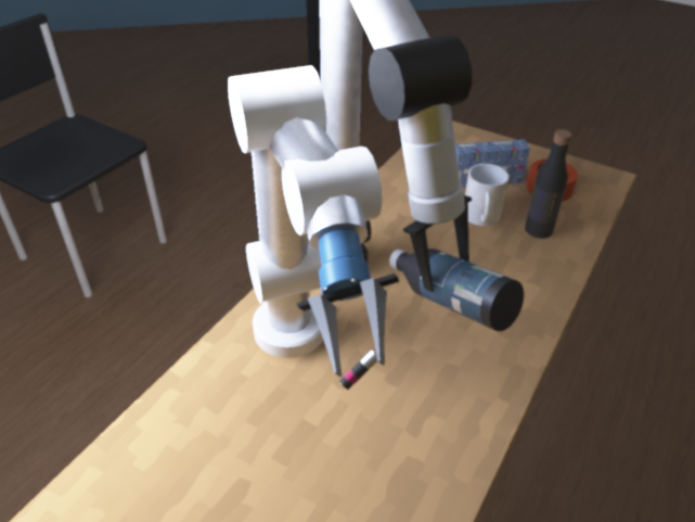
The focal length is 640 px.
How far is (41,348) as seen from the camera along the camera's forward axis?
2.243 m

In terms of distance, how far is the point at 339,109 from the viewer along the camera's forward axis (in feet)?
3.273

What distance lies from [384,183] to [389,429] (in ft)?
2.153

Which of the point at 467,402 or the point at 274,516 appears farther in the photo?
the point at 467,402

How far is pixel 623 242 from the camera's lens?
105.95 inches

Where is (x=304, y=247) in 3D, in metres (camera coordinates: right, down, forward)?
(-0.065, -0.020, 0.972)

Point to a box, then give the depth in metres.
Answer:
(493, 154), 1.411 metres

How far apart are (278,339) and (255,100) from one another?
43.8 cm

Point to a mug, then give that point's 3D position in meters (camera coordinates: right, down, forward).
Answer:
(486,195), at (0.280, -0.132, 1.288)

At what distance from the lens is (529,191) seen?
1.447 m

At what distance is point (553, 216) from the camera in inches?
50.73

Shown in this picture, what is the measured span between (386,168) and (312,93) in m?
0.744

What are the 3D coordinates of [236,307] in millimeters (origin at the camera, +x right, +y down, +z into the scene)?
(-200, 84, 1170)

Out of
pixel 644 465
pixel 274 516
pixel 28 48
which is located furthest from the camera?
pixel 28 48

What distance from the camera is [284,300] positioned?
1.024m

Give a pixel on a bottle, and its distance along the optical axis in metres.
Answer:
(465, 288), 0.813 metres

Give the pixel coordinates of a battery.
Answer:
(359, 370)

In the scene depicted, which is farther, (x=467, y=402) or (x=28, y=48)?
(x=28, y=48)

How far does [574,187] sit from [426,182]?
2.540ft

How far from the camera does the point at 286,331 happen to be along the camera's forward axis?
1072 mm

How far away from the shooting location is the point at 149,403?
3.325 ft
